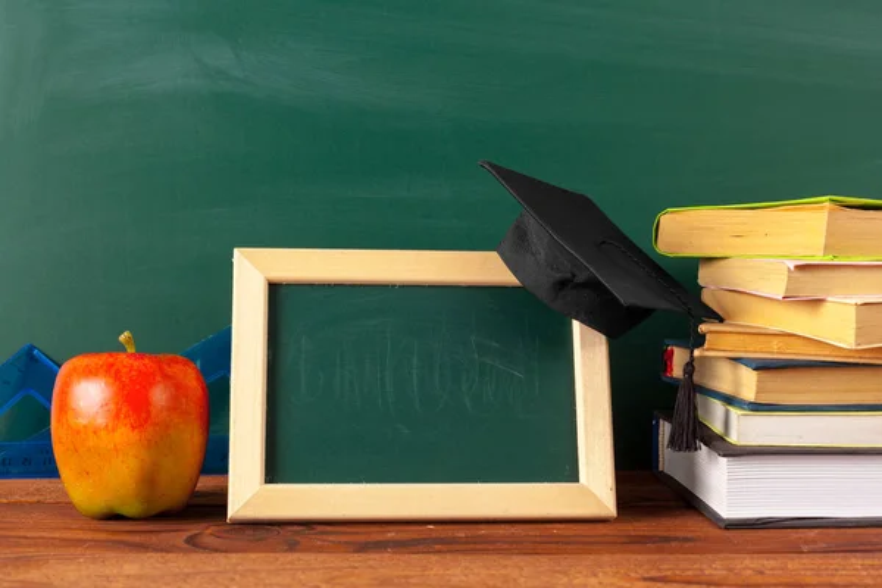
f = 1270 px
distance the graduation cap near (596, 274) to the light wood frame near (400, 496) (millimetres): 155
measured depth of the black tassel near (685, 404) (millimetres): 668
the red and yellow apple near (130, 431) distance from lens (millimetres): 641
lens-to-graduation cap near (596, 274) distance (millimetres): 614
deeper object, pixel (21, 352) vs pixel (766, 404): pixel (21, 352)
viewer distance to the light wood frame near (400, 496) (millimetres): 655
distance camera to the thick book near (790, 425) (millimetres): 650
